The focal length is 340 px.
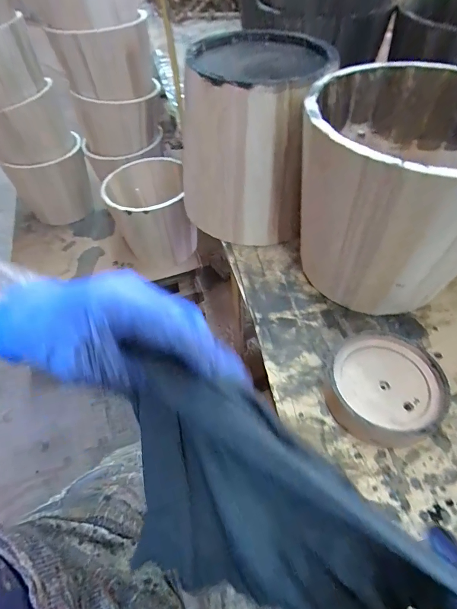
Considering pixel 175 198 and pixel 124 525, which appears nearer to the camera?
pixel 124 525

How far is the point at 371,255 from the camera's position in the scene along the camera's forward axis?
333mm

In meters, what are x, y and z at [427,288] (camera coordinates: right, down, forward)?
(0.215, -0.017, 0.369)

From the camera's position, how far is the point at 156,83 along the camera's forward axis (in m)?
0.872

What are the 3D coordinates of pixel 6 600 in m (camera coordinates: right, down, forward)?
(-0.110, 0.147, 0.169)

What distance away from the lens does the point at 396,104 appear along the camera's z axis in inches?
15.23

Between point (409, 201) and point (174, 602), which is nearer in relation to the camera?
point (409, 201)

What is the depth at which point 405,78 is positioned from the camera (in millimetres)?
368

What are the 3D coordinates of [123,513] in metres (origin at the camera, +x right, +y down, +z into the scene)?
(-0.126, 0.250, 0.409)

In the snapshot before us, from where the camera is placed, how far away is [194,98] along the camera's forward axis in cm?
38.7

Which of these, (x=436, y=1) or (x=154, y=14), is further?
(x=154, y=14)

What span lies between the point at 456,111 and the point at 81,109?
81.4 cm

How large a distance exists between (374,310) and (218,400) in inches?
11.38

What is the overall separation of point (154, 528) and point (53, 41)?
34.87 inches

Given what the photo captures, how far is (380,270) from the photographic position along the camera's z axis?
1.123ft

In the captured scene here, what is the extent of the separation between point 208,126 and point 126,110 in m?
0.545

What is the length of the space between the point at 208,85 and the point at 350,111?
0.532 ft

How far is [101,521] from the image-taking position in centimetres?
38.7

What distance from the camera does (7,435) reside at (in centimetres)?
102.5

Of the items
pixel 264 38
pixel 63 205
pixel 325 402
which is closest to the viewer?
pixel 325 402

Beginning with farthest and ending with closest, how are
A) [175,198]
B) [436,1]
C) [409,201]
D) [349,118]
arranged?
[175,198]
[436,1]
[349,118]
[409,201]

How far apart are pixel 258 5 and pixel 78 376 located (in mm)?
565

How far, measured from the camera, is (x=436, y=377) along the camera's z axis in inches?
12.93
